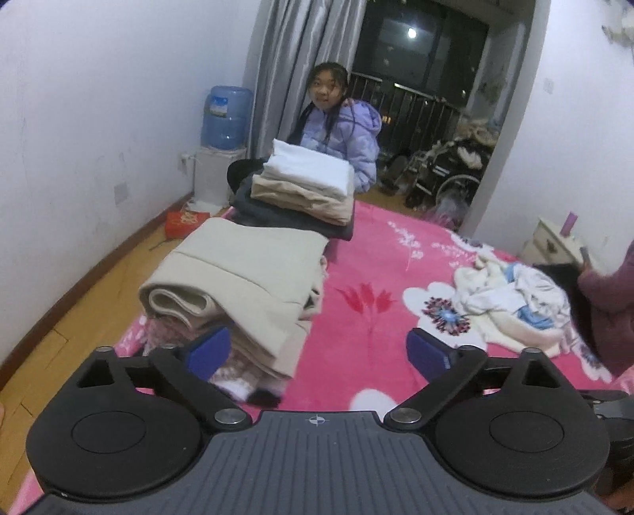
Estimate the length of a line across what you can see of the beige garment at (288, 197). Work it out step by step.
Physical size ≈ 22.3 cm
Edges: (251, 190), (352, 211)
Size in pixels = √((352 − 251)² + (211 − 190)²) = 103 px
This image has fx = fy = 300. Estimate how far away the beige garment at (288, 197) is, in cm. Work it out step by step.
Distance from the camera = focal length × physical size ÷ size in pixels = 300 × 22.3 ÷ 103 = 65.0 cm
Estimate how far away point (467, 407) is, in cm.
6.0
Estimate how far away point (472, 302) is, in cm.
64.4
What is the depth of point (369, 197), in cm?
238.0
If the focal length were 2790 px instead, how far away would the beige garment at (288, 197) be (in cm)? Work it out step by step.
Distance from the camera = focal length × physical size ÷ size in pixels = 2790 × 22.3 ÷ 103 = 604.0 cm
